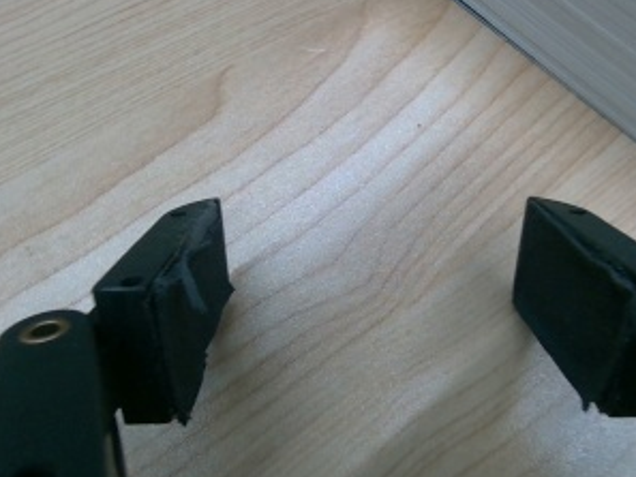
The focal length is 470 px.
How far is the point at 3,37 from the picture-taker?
15.0cm

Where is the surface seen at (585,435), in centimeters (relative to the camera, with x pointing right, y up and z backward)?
(5.6, -4.1, -9.4)

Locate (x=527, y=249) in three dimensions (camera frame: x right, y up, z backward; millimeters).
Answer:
(42, -2, -90)

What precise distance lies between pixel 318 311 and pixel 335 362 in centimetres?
1.2

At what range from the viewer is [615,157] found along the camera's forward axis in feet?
0.408

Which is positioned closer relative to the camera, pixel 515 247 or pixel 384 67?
pixel 515 247

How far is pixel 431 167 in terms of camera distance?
124mm

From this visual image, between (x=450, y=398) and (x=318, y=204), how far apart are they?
0.056 meters

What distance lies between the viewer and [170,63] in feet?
0.471

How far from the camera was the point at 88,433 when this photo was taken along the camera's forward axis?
0.052m

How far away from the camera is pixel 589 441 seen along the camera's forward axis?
0.093 m

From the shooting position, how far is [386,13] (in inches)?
5.92

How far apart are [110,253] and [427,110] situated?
0.093 metres

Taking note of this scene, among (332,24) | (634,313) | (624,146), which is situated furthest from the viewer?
(332,24)

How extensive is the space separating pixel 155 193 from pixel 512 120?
3.96 inches

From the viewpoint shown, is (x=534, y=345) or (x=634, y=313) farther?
(x=534, y=345)

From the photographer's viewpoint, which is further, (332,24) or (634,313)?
(332,24)

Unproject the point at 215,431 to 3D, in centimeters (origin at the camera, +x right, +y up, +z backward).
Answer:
(-2.1, -4.0, -9.7)

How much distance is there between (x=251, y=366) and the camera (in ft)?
0.336

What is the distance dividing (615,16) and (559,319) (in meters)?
0.119

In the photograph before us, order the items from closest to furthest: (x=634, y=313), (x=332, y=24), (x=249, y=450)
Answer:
(x=634, y=313) < (x=249, y=450) < (x=332, y=24)

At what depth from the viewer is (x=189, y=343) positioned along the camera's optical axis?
0.256 feet

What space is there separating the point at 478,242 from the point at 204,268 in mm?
67
